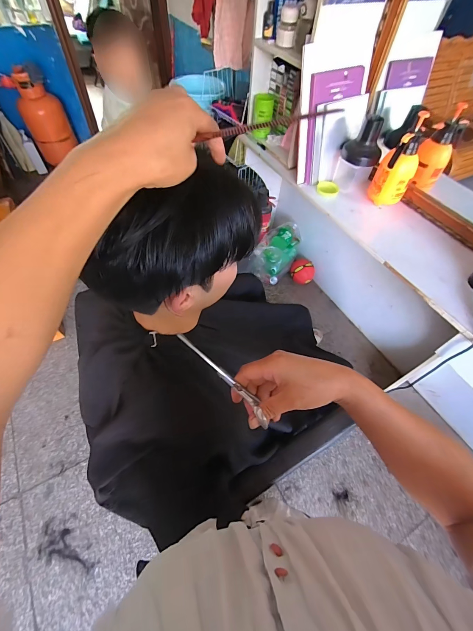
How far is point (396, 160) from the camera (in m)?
0.990
